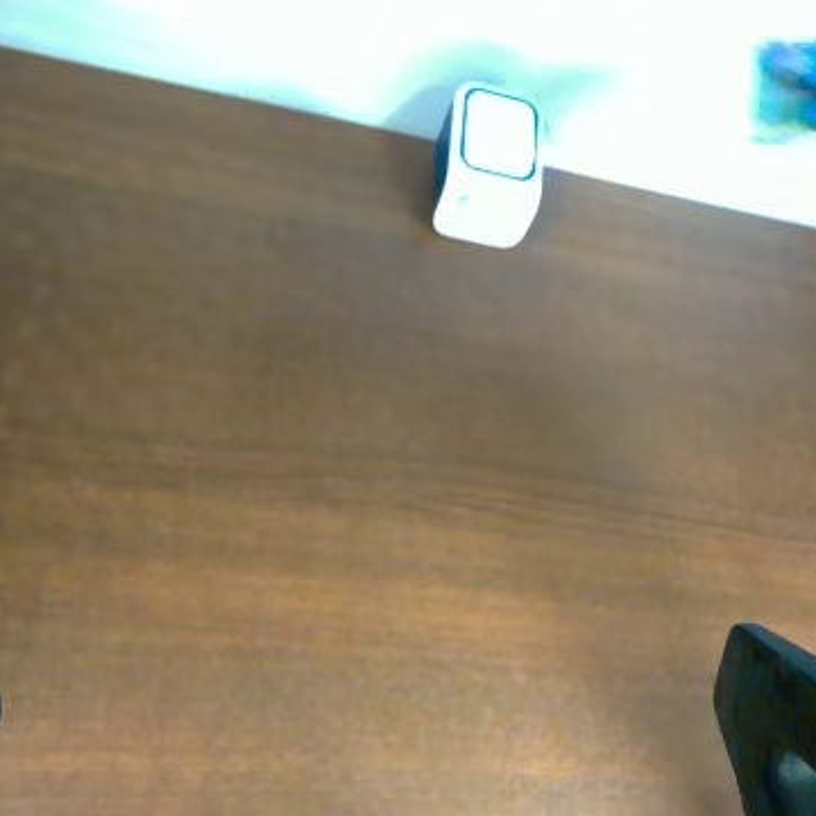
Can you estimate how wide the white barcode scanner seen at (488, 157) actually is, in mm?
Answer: About 94mm.
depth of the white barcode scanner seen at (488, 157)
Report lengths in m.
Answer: About 0.656m.
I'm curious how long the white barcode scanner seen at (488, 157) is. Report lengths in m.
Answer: About 0.141m.
